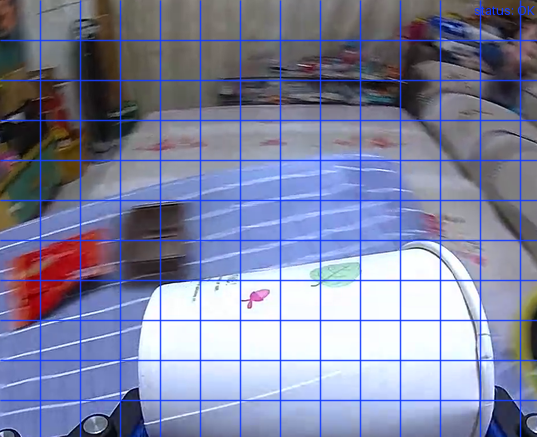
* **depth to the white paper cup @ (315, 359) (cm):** 7.1
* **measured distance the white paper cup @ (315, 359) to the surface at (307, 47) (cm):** 280.6
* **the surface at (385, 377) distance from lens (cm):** 6.6
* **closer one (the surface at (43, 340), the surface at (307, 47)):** surface at (43, 340)
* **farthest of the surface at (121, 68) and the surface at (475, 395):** surface at (121, 68)
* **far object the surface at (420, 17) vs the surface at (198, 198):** surface at (420, 17)
